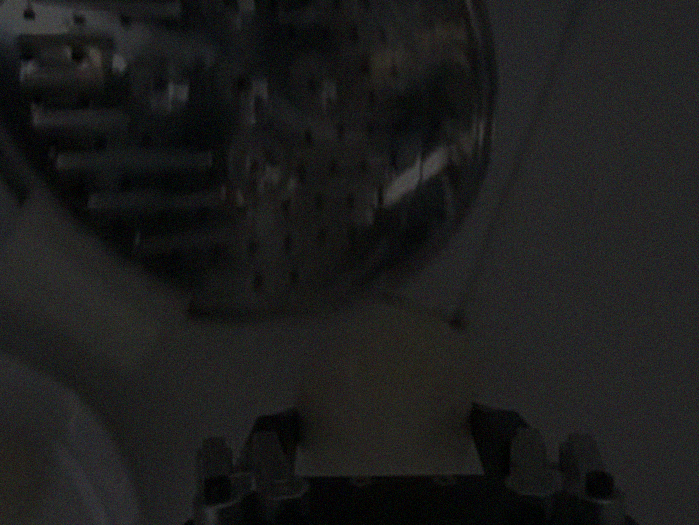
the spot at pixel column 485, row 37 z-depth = 387mm.
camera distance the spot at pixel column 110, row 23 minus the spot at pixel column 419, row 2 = -73mm.
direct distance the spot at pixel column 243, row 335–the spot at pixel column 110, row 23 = 265mm.
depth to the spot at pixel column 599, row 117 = 704mm.
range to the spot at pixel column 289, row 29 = 392mm.
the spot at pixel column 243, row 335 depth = 507mm.
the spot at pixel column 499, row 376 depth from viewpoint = 620mm.
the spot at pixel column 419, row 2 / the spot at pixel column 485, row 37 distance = 58mm.
